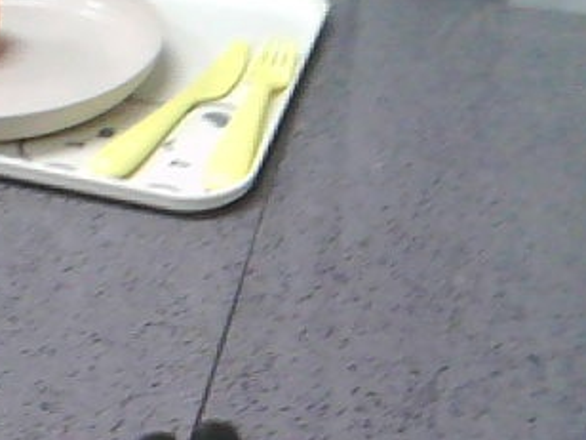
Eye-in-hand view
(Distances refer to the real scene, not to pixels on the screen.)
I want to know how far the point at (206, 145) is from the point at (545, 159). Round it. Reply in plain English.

~18 cm

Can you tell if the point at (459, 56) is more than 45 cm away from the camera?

yes

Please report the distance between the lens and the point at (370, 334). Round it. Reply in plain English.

The point at (370, 334) sits about 39 cm away.

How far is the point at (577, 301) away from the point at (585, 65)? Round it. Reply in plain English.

~24 cm

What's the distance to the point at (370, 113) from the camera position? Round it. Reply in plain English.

54 cm or so.

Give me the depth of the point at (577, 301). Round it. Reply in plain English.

42 cm.

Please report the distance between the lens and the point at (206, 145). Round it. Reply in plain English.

That's 49 cm.

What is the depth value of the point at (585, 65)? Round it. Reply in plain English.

The camera is 62 cm from the point at (585, 65).

